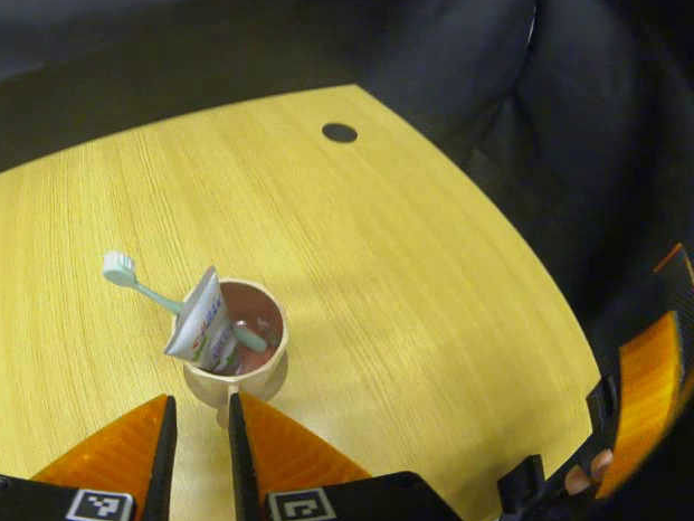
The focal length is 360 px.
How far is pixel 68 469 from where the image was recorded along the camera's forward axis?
6.4 centimetres

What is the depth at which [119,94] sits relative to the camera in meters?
0.350

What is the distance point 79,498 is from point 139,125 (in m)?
0.510

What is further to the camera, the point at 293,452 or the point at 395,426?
the point at 395,426

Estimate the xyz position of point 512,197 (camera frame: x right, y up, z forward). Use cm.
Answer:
(32.6, 12.5, 62.1)

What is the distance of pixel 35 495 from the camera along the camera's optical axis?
0.043m

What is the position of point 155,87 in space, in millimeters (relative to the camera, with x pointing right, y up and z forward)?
(-229, 265, 370)

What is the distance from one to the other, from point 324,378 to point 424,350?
105 millimetres

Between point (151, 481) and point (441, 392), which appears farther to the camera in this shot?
point (441, 392)

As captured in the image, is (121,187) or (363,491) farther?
(121,187)

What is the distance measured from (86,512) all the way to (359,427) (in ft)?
0.888

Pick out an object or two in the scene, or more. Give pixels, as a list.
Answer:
- white toothpaste tube (200, 321)
- brown cup (256, 354)
- pale green toothbrush (125, 276)

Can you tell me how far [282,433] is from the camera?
0.377 feet

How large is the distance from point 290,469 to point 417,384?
253 mm

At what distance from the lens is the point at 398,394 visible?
0.314 metres

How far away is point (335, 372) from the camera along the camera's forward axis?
0.310m

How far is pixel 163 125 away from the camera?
425 mm

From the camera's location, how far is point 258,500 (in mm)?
73
